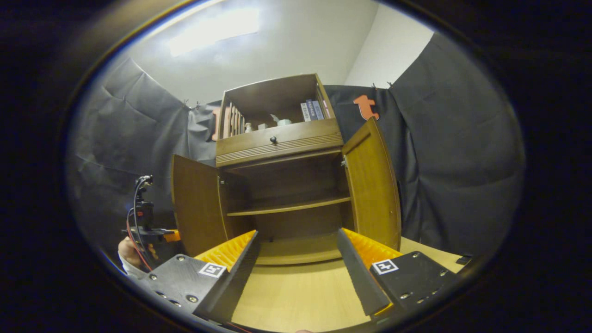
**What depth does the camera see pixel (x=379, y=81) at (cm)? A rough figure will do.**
113

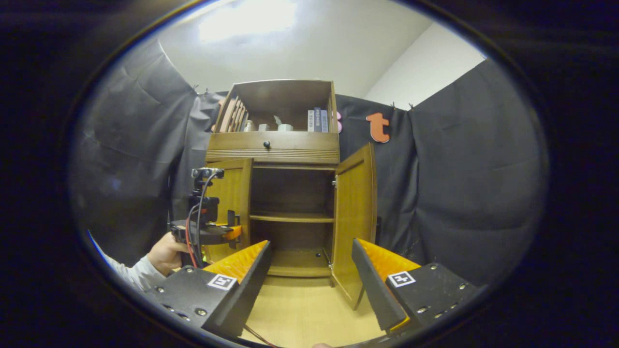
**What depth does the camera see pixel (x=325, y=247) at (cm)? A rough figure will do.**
77

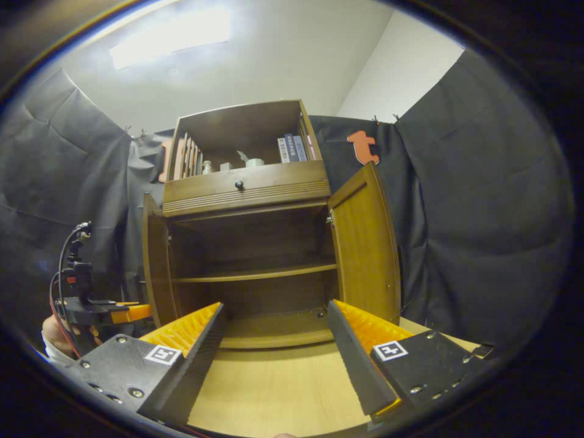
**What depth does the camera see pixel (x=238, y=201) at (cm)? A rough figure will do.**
56

